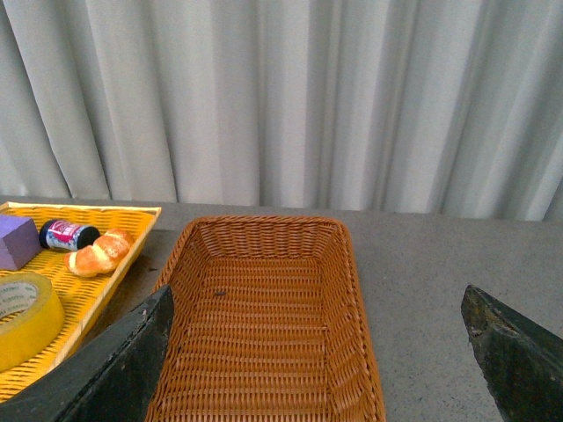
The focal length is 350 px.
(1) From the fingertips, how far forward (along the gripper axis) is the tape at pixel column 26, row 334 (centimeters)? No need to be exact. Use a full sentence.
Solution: The gripper's remaining advance to be level with the tape at pixel column 26, row 334 is 19 centimeters.
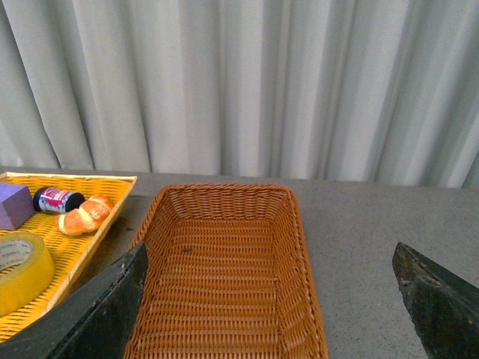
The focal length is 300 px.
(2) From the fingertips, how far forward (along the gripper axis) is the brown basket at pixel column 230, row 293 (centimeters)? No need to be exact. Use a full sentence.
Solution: The gripper's remaining advance to be level with the brown basket at pixel column 230, row 293 is 20 centimeters.
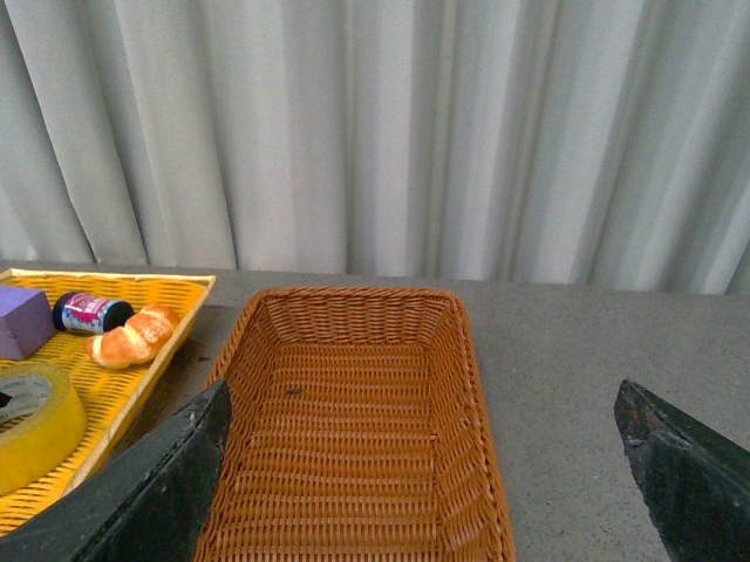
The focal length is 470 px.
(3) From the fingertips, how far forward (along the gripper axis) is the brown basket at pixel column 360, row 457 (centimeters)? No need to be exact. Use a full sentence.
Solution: The gripper's remaining advance to be level with the brown basket at pixel column 360, row 457 is 20 centimeters.
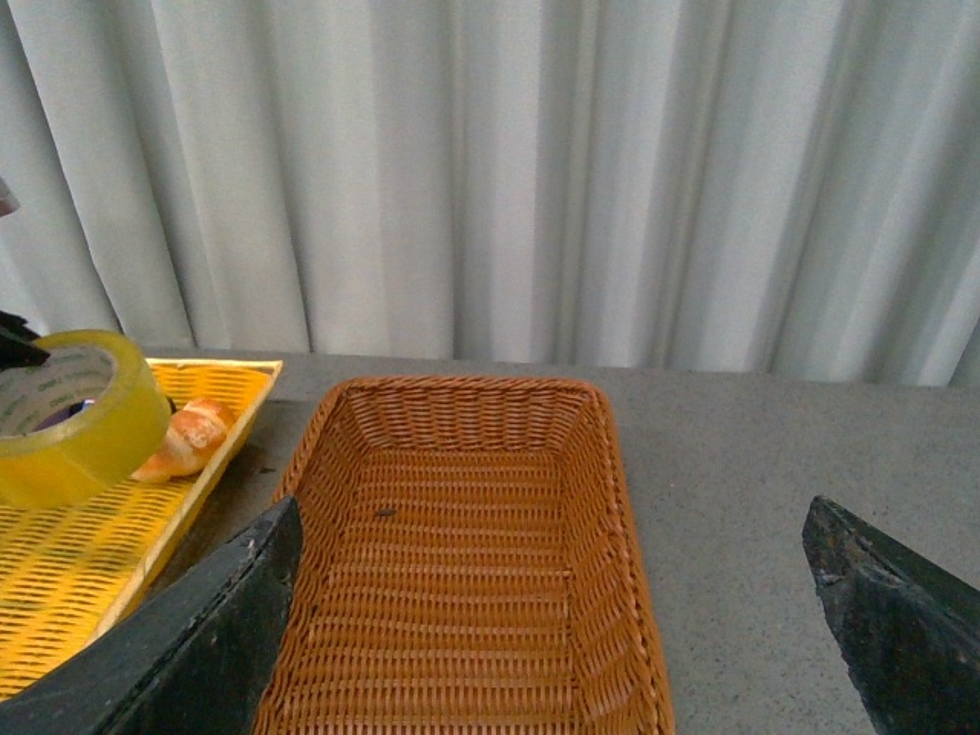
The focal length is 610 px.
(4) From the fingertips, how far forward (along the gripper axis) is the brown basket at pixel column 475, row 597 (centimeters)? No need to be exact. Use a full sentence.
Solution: The gripper's remaining advance to be level with the brown basket at pixel column 475, row 597 is 20 centimeters.
